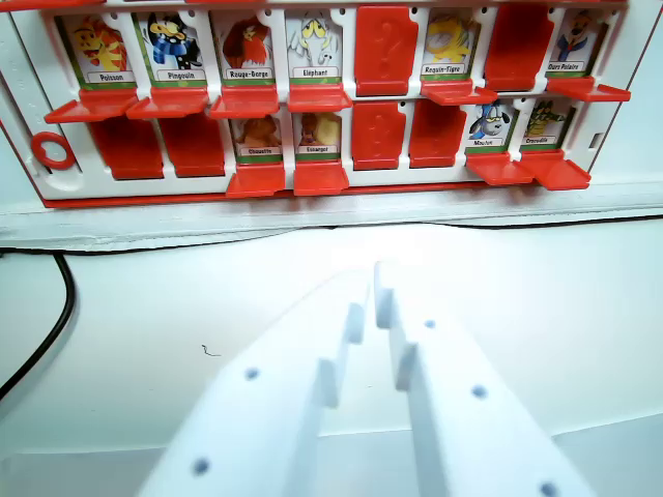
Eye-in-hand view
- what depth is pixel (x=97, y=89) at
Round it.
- 17 cm.
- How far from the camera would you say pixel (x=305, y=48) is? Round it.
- 17 cm.
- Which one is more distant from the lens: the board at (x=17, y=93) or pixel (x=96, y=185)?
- Pixel (x=96, y=185).
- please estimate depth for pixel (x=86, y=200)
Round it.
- 20 cm.
